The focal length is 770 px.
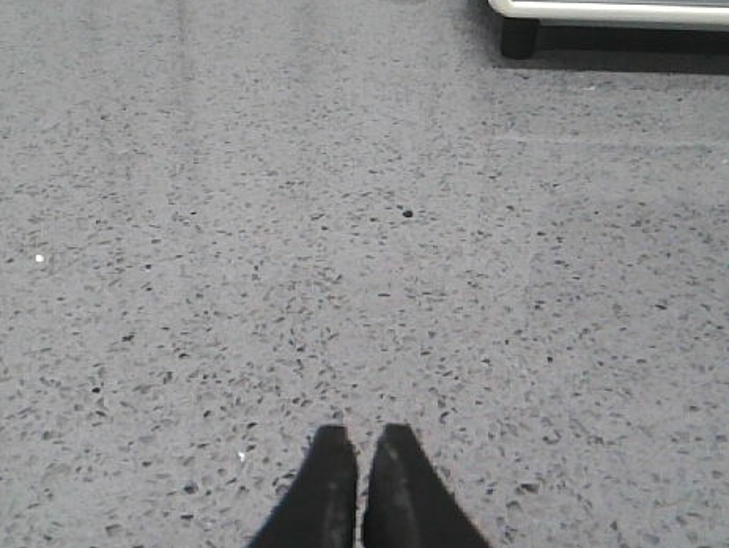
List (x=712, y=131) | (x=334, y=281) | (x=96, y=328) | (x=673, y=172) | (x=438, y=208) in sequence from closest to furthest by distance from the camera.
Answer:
(x=96, y=328) → (x=334, y=281) → (x=438, y=208) → (x=673, y=172) → (x=712, y=131)

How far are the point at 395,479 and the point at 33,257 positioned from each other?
18.5cm

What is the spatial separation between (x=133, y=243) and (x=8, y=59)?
18.6 cm

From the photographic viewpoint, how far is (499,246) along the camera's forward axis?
0.832 ft

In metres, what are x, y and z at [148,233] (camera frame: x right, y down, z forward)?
(-0.071, -0.013, 0.255)

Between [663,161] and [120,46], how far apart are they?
268 mm

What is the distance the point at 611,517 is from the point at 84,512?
0.11m

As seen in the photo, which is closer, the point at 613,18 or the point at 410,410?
the point at 410,410

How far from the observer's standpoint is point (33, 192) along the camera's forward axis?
27.5 centimetres

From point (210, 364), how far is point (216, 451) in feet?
0.10

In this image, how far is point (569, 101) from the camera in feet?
1.15

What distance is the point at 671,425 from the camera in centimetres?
19.1

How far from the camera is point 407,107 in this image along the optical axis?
13.51 inches

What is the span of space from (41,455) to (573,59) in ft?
1.04

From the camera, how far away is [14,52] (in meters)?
0.39

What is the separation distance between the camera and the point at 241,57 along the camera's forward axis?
39.1cm

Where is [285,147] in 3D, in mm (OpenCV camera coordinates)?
(-31, -51, 309)

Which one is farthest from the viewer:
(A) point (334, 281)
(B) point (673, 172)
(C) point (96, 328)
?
(B) point (673, 172)

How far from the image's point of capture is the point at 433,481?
0.09m

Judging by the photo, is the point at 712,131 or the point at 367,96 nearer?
the point at 712,131

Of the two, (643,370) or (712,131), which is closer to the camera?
(643,370)

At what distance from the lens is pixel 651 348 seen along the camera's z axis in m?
0.21

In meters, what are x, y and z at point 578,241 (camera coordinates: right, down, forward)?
(0.071, -0.011, 0.257)
